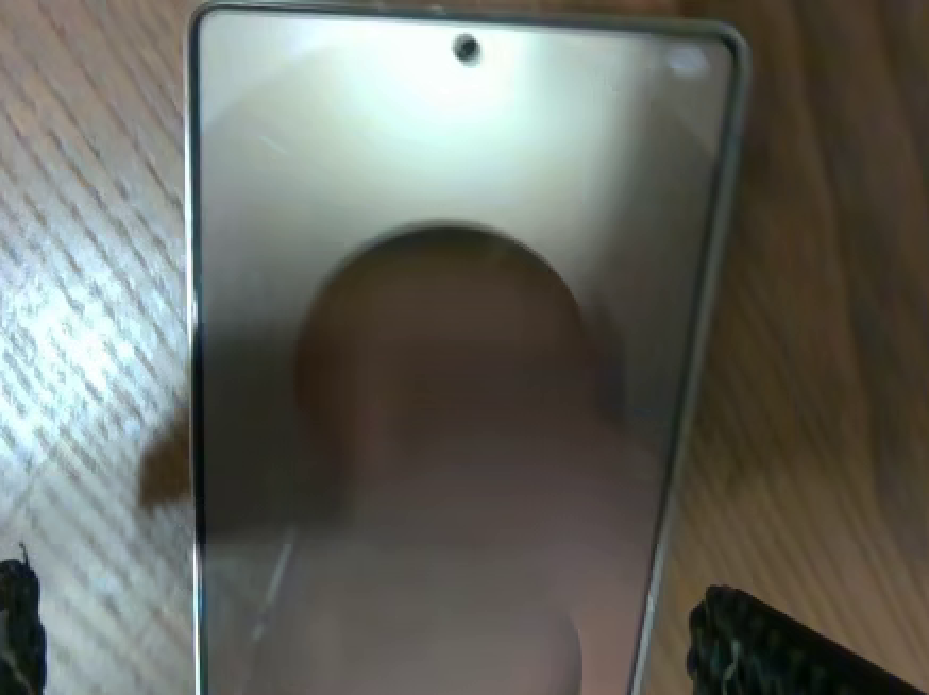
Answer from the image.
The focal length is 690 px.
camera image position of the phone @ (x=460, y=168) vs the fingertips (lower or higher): higher
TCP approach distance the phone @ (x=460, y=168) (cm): 3.9
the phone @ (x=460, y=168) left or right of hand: right
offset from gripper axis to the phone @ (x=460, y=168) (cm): right: 1.3 and up: 5.5
